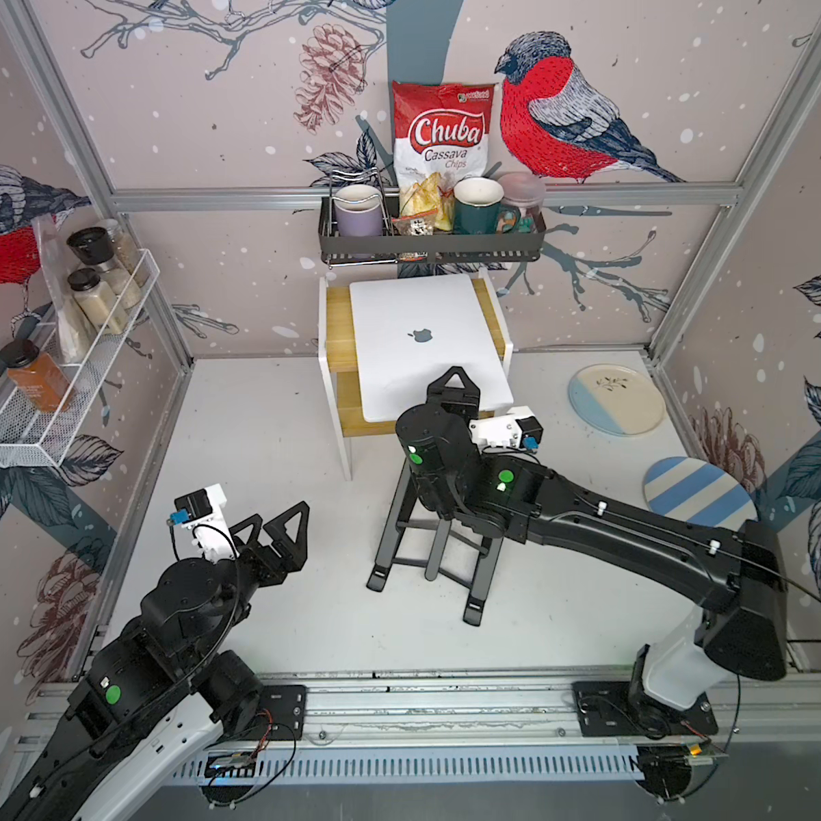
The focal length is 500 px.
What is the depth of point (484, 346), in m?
0.783
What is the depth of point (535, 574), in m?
0.870
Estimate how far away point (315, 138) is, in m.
0.902
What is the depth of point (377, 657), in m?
0.804
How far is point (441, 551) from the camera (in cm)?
86.4
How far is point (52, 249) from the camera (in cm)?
74.0
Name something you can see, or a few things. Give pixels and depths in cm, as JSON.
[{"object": "cream and blue plate", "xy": [610, 398], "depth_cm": 113.6}, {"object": "dark green mug", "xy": [477, 204], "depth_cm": 81.0}, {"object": "white wire spice rack", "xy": [50, 408], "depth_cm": 66.4}, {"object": "black lid spice jar", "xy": [94, 246], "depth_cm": 79.1}, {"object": "beige spice jar", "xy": [95, 298], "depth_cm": 77.1}, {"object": "red Chuba chips bag", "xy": [445, 129], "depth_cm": 79.6}]
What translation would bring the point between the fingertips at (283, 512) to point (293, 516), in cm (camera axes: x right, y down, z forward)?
2.6, -0.9, -5.6
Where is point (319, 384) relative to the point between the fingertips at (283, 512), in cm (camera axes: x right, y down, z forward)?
3.5, -17.6, 9.2
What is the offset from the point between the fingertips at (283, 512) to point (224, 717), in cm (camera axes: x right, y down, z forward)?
-6.4, 24.8, -4.8
